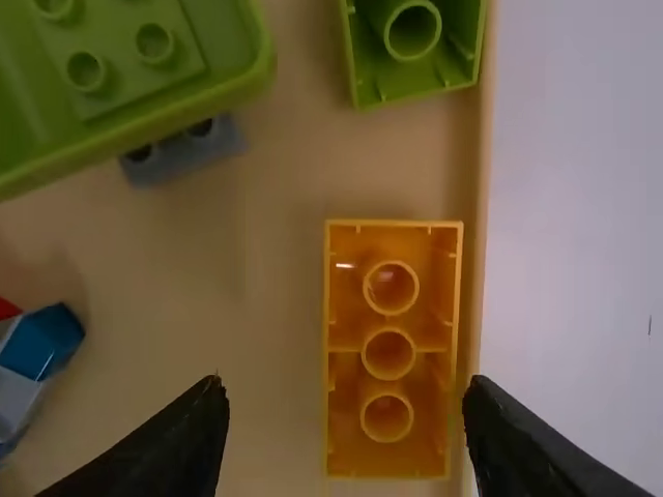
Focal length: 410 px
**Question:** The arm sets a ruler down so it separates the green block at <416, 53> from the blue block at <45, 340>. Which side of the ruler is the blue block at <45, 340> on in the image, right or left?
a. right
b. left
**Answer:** b.

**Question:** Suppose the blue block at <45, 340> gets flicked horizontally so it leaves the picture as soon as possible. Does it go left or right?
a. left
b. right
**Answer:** a.

